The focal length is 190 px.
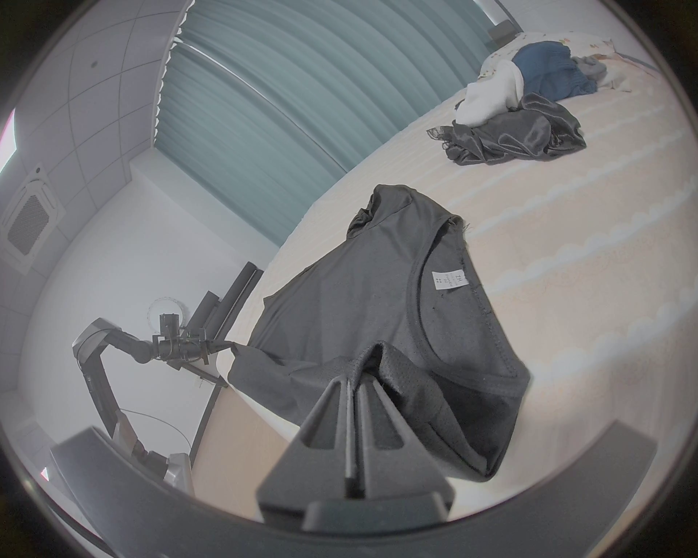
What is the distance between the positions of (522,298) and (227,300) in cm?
250.2

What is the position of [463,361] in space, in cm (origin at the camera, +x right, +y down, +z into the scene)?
(8.0, 5.7, 11.3)

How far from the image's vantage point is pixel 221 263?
212.0 cm

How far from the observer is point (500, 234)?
0.15 m

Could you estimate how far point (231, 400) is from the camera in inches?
59.01

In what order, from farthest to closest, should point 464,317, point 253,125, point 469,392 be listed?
point 253,125
point 464,317
point 469,392

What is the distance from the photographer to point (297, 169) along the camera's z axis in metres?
1.70

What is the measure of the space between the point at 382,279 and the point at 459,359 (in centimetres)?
14.5

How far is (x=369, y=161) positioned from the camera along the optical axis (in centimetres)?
97.6

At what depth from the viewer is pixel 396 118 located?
1.16 m

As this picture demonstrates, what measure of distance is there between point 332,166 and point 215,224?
1.65 m

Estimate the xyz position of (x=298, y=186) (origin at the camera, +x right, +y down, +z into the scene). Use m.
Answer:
(-0.540, -0.996, 1.854)

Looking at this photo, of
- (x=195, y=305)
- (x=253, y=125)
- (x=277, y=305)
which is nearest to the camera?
(x=277, y=305)

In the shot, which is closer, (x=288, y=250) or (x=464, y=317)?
(x=464, y=317)

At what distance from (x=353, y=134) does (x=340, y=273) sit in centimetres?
156.7

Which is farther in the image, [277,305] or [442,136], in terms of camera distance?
[277,305]

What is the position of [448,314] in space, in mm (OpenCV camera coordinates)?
(86, 30, 151)

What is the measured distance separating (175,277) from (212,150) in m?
1.54

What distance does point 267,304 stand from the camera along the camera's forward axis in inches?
24.03

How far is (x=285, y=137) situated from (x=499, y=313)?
200.5cm

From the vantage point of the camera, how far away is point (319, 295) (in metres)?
0.35

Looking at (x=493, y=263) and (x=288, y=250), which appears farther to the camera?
(x=288, y=250)

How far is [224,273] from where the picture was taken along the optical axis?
213.5 cm
